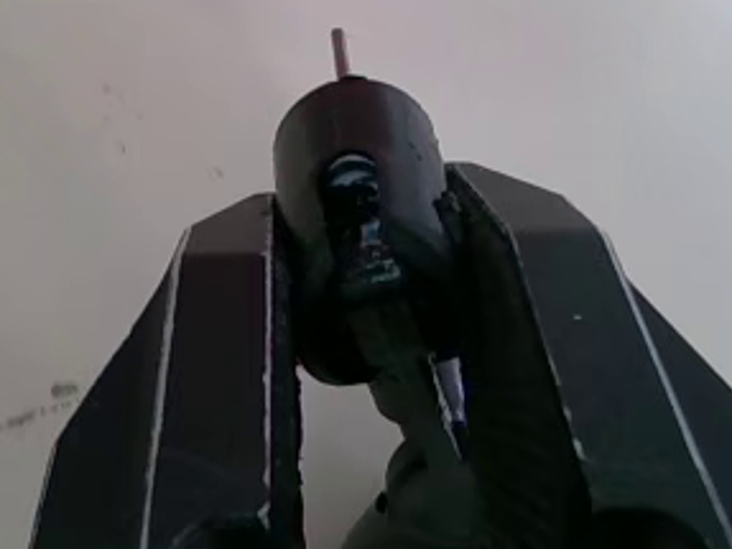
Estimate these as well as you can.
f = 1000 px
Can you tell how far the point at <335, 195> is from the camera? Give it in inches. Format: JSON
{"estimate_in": 3.6}
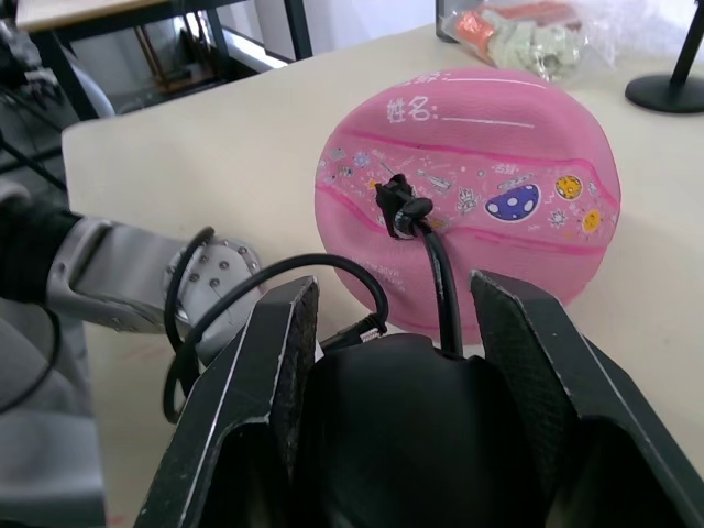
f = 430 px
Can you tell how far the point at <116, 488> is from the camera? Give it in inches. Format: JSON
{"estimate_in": 9.6}
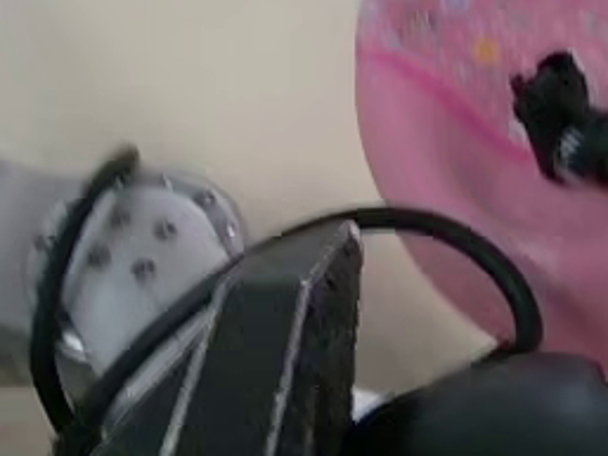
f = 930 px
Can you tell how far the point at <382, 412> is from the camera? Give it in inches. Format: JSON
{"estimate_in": 3.3}
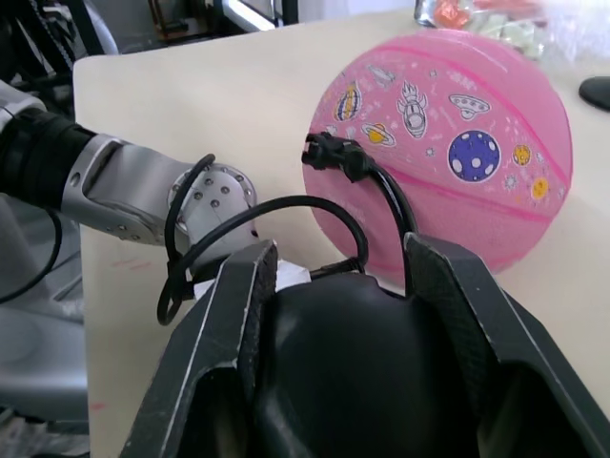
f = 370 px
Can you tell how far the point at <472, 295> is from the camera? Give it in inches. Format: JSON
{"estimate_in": 2.6}
